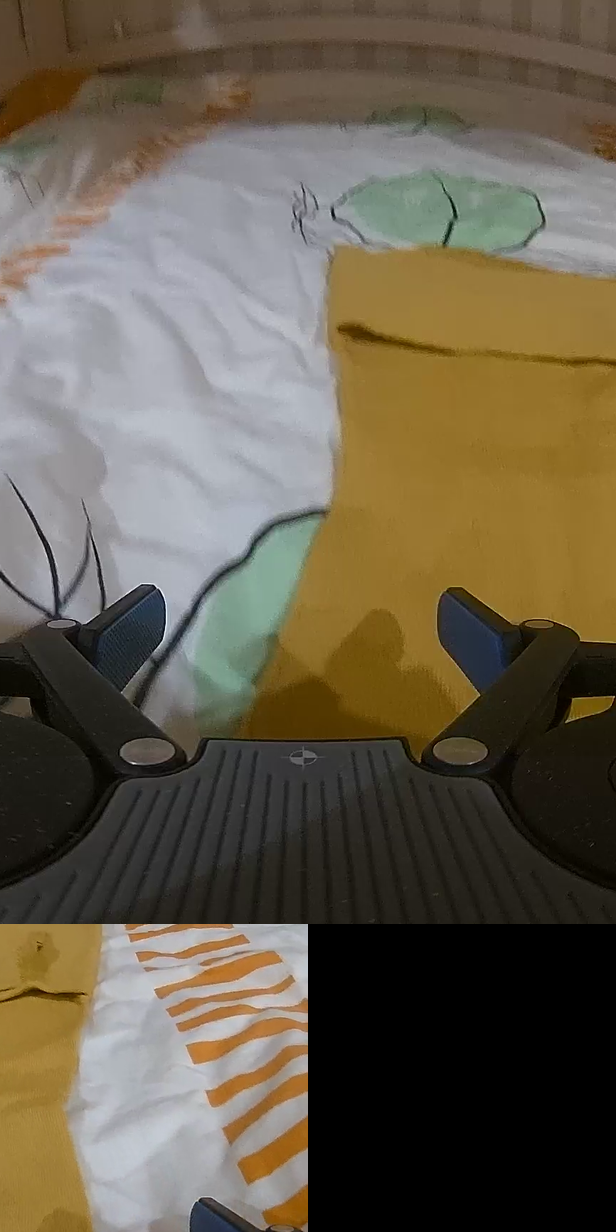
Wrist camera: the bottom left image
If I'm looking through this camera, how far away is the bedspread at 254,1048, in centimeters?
23.4 cm
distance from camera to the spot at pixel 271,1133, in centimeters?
18.5 cm
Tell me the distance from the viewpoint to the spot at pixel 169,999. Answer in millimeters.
292 mm
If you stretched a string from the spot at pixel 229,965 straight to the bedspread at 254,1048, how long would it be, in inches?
4.2 in
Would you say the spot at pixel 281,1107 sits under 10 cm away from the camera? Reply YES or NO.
NO
